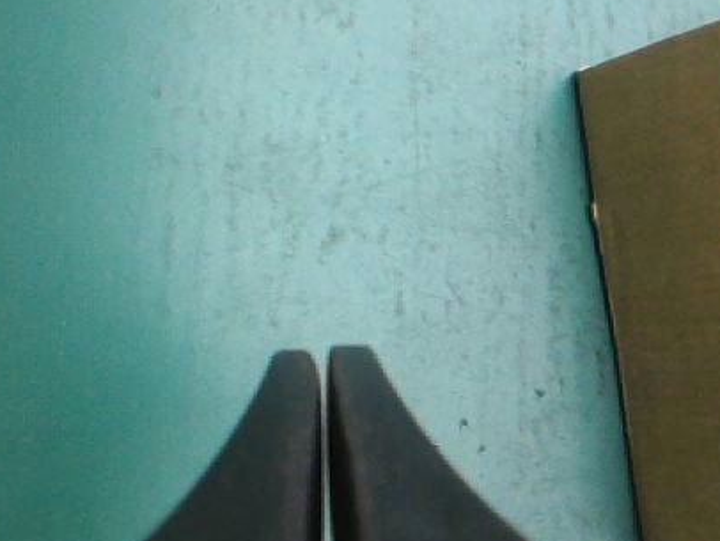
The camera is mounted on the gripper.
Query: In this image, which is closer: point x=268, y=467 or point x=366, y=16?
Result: point x=268, y=467
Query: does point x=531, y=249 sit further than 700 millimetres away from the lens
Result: nope
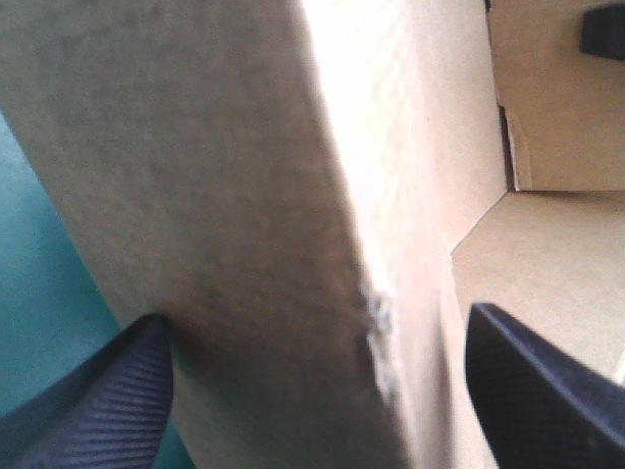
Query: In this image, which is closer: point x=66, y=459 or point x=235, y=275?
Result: point x=66, y=459
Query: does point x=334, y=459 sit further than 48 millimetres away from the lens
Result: yep
